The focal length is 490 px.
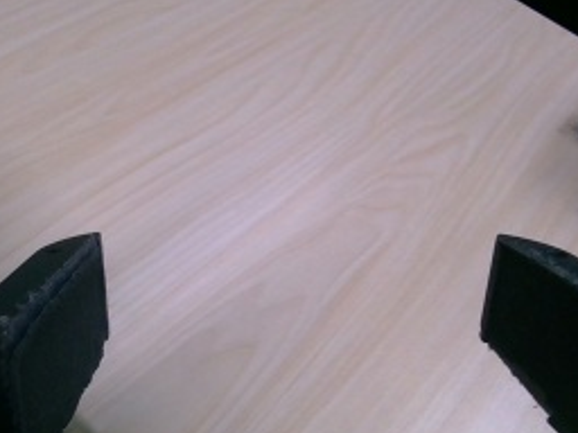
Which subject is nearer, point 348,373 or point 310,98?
point 348,373

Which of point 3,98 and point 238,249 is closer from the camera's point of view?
point 238,249

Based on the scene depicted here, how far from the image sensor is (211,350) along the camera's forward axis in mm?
257

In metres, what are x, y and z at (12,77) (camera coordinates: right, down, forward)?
(-0.196, -0.098, 0.334)

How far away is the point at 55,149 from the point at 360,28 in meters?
0.282

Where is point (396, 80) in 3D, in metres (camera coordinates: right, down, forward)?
(0.087, -0.112, 0.413)

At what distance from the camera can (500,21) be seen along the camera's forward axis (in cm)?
49.2

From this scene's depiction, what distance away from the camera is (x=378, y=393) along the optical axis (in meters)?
0.265

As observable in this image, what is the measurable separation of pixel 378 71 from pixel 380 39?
43mm

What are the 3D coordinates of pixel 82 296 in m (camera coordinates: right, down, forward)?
(-0.036, 0.014, 0.084)

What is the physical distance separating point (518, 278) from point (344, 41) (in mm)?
373

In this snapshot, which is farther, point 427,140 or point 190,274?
point 427,140

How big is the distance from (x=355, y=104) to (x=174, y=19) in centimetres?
16.5

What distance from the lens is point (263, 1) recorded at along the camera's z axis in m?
0.440

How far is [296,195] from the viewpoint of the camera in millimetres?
326

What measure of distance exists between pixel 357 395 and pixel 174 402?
96 millimetres

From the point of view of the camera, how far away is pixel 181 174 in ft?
1.038

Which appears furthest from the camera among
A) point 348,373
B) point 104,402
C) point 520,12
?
point 520,12

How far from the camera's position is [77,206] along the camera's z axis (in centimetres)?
28.9

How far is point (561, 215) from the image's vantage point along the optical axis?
36.6cm

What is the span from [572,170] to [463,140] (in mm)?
88

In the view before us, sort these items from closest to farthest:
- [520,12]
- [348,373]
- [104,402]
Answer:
[104,402], [348,373], [520,12]

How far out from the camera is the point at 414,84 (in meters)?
0.415
